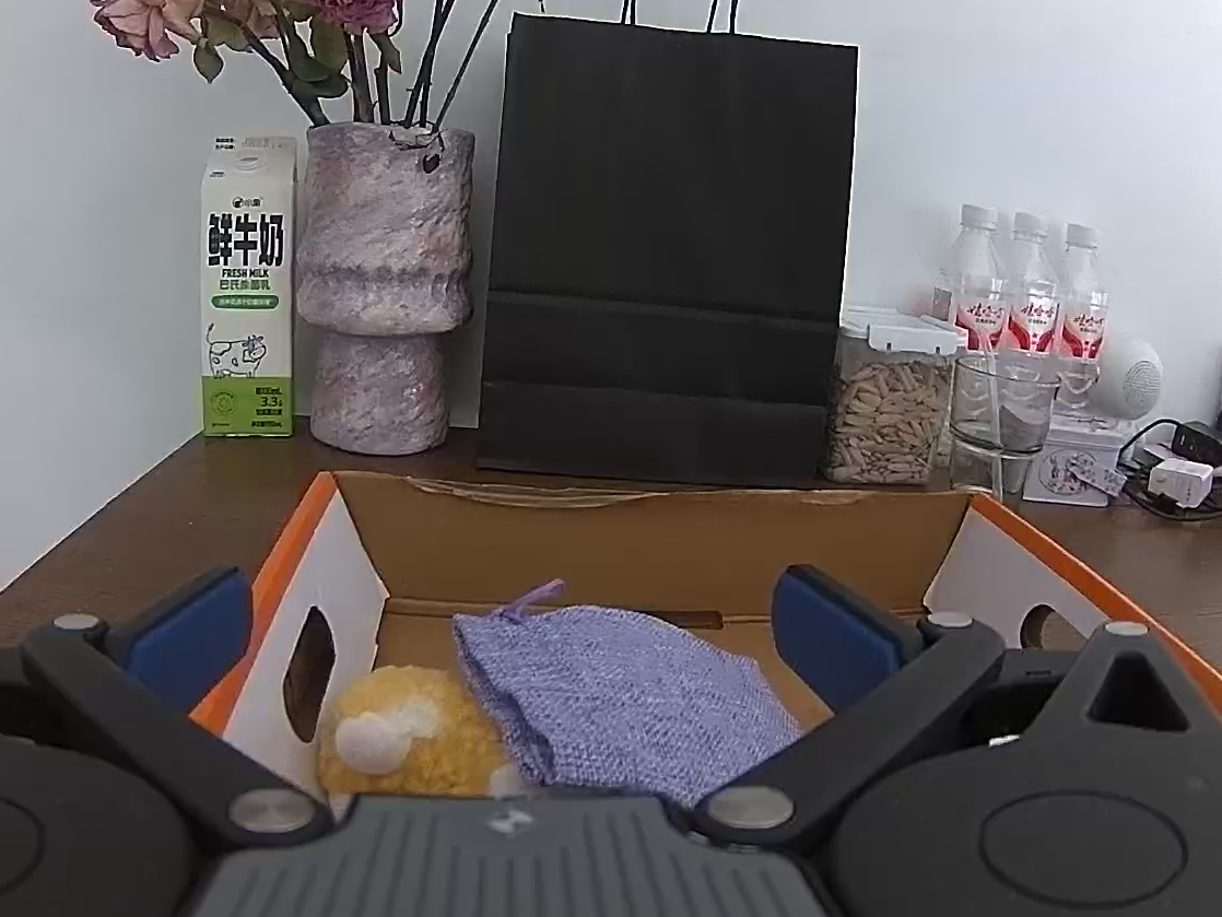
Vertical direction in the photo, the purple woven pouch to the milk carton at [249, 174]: up.
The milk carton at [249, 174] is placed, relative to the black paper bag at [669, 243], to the left in this shot.
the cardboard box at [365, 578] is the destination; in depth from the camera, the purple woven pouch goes farther
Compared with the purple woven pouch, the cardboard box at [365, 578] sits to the left in the photo.
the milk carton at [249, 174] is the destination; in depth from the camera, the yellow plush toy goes farther
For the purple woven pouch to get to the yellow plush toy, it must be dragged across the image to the left.
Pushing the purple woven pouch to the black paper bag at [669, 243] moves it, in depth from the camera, farther
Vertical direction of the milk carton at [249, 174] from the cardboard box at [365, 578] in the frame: up
